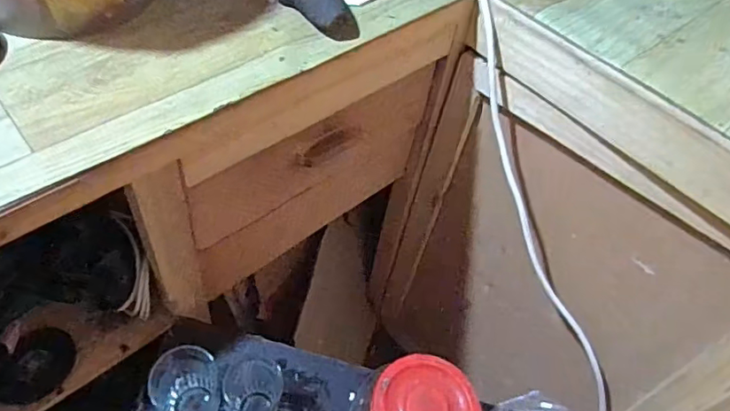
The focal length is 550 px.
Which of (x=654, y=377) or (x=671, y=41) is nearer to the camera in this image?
(x=671, y=41)

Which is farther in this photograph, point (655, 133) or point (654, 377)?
point (654, 377)

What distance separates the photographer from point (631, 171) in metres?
0.702

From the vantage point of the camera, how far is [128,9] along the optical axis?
59.4 cm

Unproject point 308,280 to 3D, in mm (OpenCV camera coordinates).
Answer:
(-101, 131, 965)

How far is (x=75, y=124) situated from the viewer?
49.8cm

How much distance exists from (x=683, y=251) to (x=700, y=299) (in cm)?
7.1

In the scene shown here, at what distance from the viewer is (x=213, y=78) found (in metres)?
0.557

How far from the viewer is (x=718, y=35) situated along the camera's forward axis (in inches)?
28.43

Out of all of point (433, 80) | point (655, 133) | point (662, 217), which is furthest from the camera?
point (433, 80)

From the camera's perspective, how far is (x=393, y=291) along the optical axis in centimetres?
124.9

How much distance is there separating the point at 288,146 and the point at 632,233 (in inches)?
18.81

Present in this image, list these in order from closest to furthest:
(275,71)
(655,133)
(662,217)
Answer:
(275,71) → (655,133) → (662,217)

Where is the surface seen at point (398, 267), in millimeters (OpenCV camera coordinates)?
(69, 131, 1192)

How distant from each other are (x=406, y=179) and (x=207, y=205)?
462mm

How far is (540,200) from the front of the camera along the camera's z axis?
2.698 feet

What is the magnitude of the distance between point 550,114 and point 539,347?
1.485ft

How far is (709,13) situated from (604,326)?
460mm

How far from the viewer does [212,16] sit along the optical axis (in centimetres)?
63.3

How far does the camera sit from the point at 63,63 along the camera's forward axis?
1.776 ft

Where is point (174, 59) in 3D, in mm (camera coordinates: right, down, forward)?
(-205, -157, 571)

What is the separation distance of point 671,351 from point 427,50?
21.09 inches

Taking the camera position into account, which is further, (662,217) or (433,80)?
(433,80)
